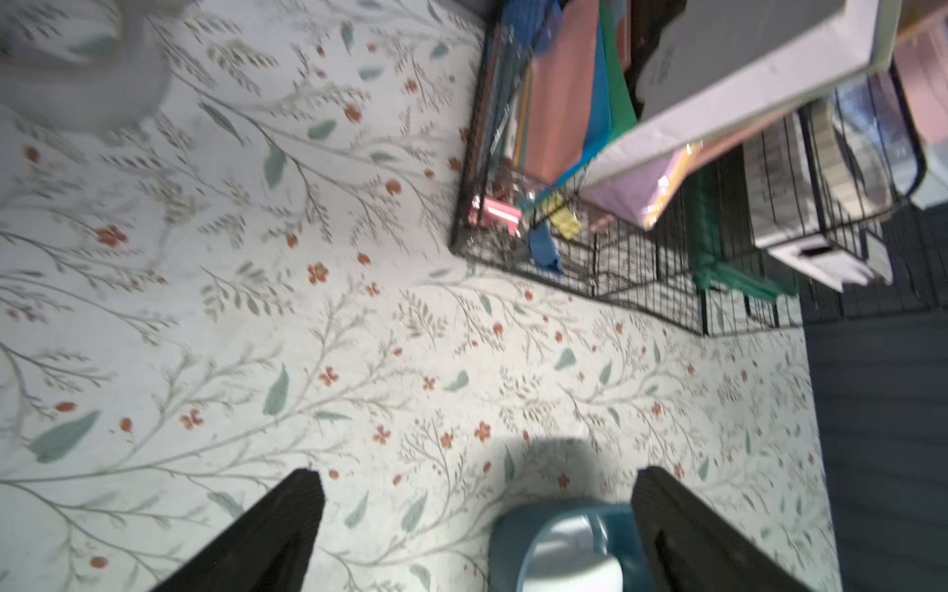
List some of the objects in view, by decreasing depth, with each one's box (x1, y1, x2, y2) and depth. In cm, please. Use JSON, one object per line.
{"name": "blue binder clip", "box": [527, 223, 564, 276], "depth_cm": 34.5}
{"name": "pink folder", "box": [523, 0, 599, 184], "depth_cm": 34.0}
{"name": "green folder", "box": [599, 0, 637, 143], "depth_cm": 27.2}
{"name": "white box", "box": [587, 0, 901, 185], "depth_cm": 20.3}

